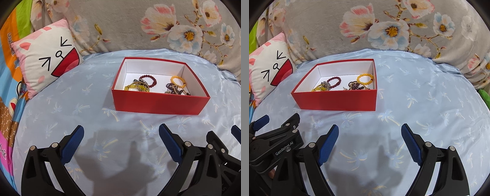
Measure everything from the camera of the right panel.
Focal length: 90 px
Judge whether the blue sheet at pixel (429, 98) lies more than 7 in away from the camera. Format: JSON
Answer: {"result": true}
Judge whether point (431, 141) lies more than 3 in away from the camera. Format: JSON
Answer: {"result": true}
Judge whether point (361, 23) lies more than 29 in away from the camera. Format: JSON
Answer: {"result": false}
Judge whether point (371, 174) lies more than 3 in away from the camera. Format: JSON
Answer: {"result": true}
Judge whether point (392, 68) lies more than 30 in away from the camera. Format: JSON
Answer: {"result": false}
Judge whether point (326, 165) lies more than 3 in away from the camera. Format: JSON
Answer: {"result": true}
